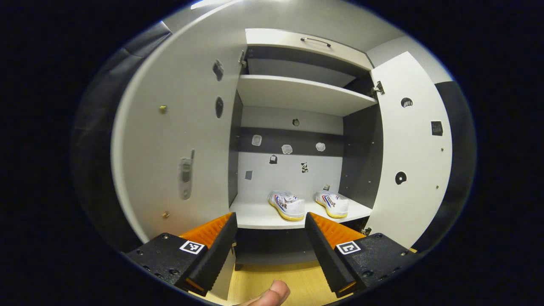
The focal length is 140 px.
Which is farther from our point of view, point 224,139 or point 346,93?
point 346,93

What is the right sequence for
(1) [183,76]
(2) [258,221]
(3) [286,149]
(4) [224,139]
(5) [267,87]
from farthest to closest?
1. (3) [286,149]
2. (5) [267,87]
3. (2) [258,221]
4. (4) [224,139]
5. (1) [183,76]

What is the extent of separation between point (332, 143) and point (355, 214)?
41.4 cm

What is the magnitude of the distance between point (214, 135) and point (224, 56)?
16.6 cm

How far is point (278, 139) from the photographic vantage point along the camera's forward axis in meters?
0.63

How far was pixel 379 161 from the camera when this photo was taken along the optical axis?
14.08 inches

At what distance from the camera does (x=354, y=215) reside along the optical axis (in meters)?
0.34

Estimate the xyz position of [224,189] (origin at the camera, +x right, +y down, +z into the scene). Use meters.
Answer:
(-0.107, 0.089, 0.288)

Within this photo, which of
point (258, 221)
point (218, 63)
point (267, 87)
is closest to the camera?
point (218, 63)

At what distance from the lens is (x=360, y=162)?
484 mm

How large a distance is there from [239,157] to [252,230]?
1.273 ft

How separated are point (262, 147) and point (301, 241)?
50.2cm

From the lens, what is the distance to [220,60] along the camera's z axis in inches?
6.25

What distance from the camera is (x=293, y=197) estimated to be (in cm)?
43.2

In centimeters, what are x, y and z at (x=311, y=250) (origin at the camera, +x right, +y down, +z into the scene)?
(14.8, 40.2, 36.8)

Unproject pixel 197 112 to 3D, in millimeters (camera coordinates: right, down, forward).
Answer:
(-91, -60, 142)

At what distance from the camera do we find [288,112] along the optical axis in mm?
630

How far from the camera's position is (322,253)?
0.229 ft

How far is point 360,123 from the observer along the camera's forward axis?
0.48 metres

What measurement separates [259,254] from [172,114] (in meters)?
0.50

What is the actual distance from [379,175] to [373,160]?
7.3cm

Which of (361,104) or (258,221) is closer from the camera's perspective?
(258,221)

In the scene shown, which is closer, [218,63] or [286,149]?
[218,63]
